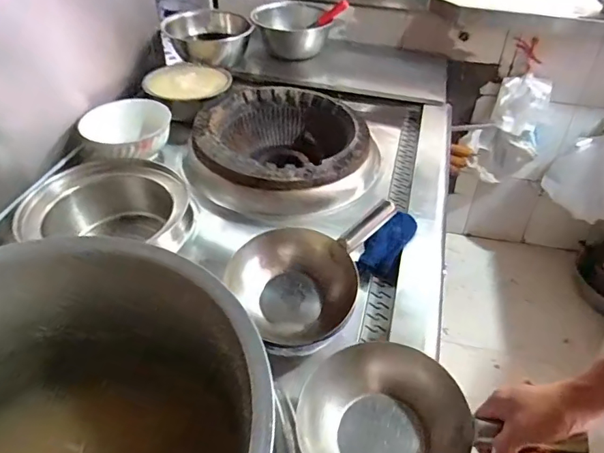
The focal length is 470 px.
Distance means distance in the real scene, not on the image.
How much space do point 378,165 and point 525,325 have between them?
37.23 inches

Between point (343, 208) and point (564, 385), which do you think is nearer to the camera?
point (564, 385)

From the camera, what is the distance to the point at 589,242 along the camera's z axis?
5.768 feet

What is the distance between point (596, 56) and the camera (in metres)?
1.565

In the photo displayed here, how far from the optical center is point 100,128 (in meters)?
1.177

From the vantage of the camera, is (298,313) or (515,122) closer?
(298,313)

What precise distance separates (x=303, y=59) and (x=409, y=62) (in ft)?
1.421

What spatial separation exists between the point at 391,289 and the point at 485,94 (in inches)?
44.86

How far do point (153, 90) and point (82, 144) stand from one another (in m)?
0.291

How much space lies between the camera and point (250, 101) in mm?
1255

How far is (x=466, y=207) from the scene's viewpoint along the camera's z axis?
194.5 centimetres

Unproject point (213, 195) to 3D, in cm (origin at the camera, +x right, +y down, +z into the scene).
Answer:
(-19.1, -6.8, 103.3)

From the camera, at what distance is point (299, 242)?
751 mm

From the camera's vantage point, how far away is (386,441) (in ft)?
1.901

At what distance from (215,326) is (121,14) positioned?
1.001 metres

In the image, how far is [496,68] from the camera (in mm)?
1651

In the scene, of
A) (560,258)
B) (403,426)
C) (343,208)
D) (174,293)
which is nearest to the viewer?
(403,426)

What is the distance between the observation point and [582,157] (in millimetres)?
1610

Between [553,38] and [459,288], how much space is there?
961 mm

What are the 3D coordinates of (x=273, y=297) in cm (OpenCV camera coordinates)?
(-4.5, 11.5, 75.7)

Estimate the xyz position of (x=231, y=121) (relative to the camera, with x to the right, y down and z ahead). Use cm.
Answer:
(-18.7, -28.4, 128.7)

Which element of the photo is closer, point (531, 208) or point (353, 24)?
point (353, 24)

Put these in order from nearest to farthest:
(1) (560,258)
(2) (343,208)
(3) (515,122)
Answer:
(2) (343,208) < (3) (515,122) < (1) (560,258)
